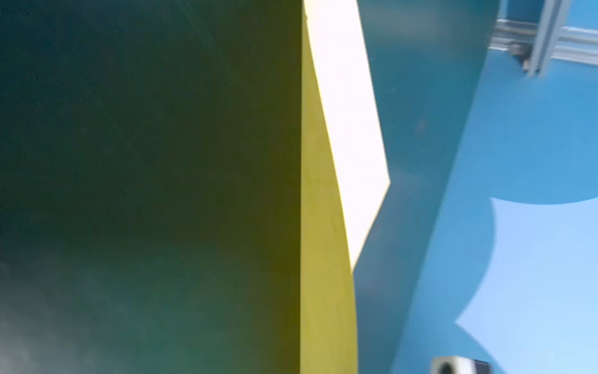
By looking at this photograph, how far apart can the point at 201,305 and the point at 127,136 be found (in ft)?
0.203

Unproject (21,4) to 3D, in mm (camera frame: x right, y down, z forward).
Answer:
(-50, -31, 78)

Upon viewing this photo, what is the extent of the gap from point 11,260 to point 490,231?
22.23 inches

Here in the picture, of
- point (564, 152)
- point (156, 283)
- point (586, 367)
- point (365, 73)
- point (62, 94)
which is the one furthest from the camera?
point (564, 152)

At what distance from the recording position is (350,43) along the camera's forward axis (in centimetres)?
17.9

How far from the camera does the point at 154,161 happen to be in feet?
0.355

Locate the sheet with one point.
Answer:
[329,255]

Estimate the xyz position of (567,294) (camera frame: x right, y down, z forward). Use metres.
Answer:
(0.376, 0.140, 0.467)

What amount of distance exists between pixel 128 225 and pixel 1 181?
29mm

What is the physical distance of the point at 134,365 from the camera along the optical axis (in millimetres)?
117

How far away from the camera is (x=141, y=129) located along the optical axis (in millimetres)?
103

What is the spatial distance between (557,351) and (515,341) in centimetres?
5.4

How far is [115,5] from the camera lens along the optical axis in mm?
91

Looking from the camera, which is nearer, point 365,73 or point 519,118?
point 365,73

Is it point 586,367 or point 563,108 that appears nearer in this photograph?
point 586,367

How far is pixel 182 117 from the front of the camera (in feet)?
0.370

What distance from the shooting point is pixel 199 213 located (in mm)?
126

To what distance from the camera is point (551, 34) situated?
0.507 m
